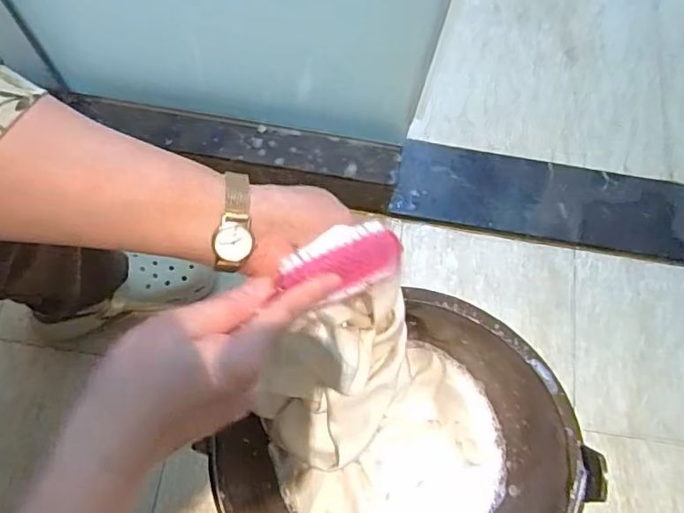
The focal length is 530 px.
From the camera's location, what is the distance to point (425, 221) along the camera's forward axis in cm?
88.0

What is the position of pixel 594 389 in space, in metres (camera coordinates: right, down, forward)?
(0.396, 0.209, 0.827)

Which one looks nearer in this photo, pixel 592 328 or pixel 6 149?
pixel 6 149

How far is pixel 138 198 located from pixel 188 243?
0.04 metres

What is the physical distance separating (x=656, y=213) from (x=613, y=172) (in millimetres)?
96

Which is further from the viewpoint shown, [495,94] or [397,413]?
[495,94]

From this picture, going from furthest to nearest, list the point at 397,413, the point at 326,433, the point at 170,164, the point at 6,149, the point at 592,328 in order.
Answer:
1. the point at 592,328
2. the point at 397,413
3. the point at 326,433
4. the point at 170,164
5. the point at 6,149

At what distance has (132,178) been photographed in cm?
29.7

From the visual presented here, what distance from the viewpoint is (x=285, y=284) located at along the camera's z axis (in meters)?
0.32

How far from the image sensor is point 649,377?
2.626 feet

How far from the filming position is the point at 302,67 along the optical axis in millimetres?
721

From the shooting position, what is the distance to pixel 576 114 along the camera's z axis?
37.35 inches

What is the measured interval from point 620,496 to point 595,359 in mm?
199

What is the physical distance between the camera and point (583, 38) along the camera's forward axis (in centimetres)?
99.7

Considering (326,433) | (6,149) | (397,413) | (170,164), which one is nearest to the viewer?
(6,149)

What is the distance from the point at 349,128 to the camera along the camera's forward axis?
2.602 ft

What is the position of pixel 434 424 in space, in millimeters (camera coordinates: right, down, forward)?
(91, 167, 523)

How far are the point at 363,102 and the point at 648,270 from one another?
53.9cm

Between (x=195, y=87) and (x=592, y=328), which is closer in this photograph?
(x=195, y=87)

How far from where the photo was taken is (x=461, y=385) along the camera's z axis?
1.759 feet

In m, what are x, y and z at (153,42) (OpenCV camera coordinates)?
(-0.253, -0.287, 0.708)

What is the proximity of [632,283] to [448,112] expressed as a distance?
415mm

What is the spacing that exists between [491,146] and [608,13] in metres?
0.39
